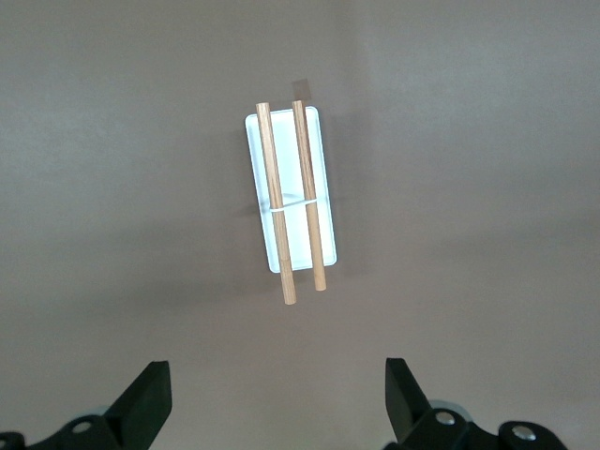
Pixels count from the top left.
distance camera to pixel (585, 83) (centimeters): 53.4
